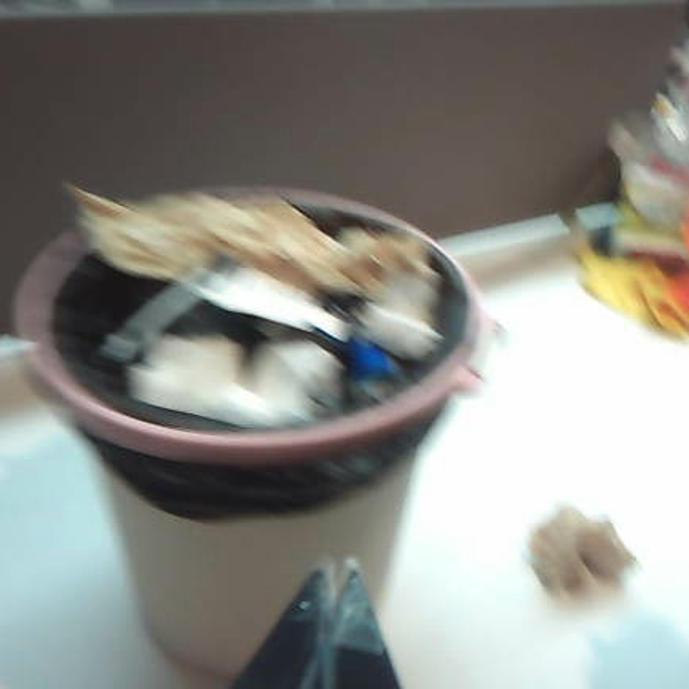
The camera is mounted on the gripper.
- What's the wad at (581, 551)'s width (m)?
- Maybe 0.076 metres.
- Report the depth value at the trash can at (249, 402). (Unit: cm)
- Maybe 38.5 centimetres.
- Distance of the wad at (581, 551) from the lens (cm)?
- Roughly 57.4 centimetres.
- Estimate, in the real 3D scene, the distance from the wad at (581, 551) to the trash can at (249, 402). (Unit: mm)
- That's roughly 324 millimetres.
